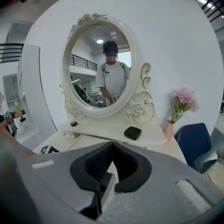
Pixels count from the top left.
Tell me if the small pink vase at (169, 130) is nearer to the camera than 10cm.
No.
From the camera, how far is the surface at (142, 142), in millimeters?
I'd say 252mm.
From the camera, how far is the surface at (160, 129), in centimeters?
28.7cm, roughly.
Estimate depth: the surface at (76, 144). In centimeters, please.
Depth: 30.0cm.
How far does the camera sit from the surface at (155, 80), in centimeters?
About 27.2cm.
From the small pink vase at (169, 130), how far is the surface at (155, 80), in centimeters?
It comes to 26.7cm.
